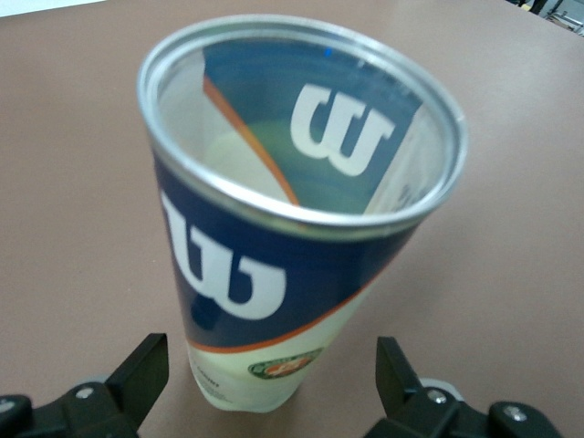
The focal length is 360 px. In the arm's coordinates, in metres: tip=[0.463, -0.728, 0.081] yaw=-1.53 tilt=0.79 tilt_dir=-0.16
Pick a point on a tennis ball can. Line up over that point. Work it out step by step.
Tennis ball can: at (274, 274)
Going straight down, the gripper lands at: (255, 400)
Gap right in the image ≈ -0.012 m, ignoring height (the point only appears right of the landing spot because of the viewpoint)
Gap up in the image ≈ -0.016 m, ignoring height (the point only appears above the landing spot because of the viewpoint)
Image right, in the arm's axes = (cos(yaw), sin(yaw)) = (cos(-1.53), sin(-1.53)) = (0.041, -0.999)
Image up, in the arm's axes = (-sin(yaw), cos(yaw)) = (0.999, 0.041)
Move = gap right · image right + gap up · image up = -0.012 · (0.041, -0.999) + (-0.016) · (0.999, 0.041) = (-0.016, 0.011) m
Target = tip + move = (0.463, -0.728) + (-0.016, 0.011) = (0.447, -0.717) m
Length of the move = √((-0.016)² + 0.011²) = 0.019 m
Lined up before the move (within 0.02 m)? 0.019 < 0.02, so yes
